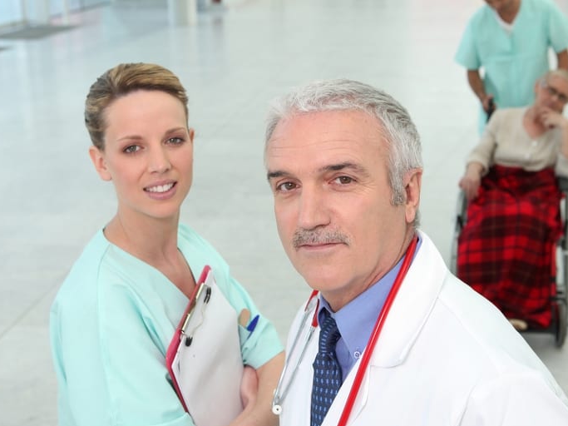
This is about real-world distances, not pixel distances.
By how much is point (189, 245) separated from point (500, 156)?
9.07 feet

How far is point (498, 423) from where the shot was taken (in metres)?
1.18

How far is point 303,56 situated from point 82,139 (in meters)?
5.25

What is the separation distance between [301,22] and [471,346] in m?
16.6

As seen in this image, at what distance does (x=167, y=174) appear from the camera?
1.84 metres

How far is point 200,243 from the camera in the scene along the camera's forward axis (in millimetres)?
2087

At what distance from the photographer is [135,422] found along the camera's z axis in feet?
5.24

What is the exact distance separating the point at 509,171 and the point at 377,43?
10.1 m

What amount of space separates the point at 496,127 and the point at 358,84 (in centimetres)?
322

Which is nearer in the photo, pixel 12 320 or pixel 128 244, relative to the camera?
pixel 128 244

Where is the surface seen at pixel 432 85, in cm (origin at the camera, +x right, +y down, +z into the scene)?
(184, -159, 1071)

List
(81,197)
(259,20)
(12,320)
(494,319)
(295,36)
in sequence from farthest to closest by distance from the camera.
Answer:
(259,20) > (295,36) > (81,197) > (12,320) > (494,319)

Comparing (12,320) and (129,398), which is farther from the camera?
(12,320)

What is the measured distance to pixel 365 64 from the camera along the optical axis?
12037 millimetres

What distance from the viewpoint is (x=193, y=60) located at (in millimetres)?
12920

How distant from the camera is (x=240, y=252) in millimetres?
5411

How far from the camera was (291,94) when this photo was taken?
1.44 metres

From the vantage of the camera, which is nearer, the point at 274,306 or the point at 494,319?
the point at 494,319

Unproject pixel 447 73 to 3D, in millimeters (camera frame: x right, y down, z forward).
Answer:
(2181, -1854, 11439)

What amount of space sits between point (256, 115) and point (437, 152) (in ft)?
7.93

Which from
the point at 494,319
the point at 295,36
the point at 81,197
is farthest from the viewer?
the point at 295,36

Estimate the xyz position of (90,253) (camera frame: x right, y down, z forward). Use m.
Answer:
(-0.40, 0.08, 1.78)

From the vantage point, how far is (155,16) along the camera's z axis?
62.4ft
